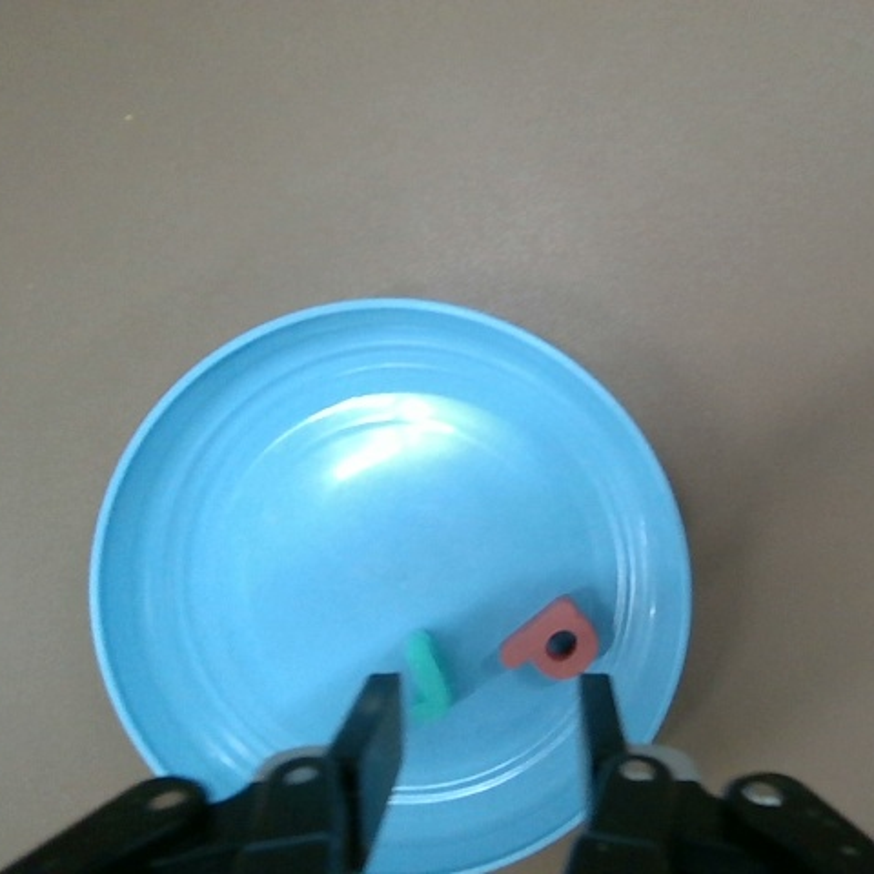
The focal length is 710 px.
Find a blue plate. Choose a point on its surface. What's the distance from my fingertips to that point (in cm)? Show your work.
Where the fingertips would meet: at (487, 711), depth ≈ 16.4 cm
Blue plate: at (377, 472), depth ≈ 24.8 cm
Forward = object depth - fingertip depth = 24.8 - 16.4 = 8.4 cm
Right of the fingertips ≈ -4.4 cm
Down from the fingertips ≈ -5.3 cm
Straight-line distance = √(forward² + right² + down²) = √(8.4² + (-4.4)² + (-5.3)²) = 10.9 cm
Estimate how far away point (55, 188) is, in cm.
24.7
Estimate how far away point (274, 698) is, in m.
0.25
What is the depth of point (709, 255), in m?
0.25
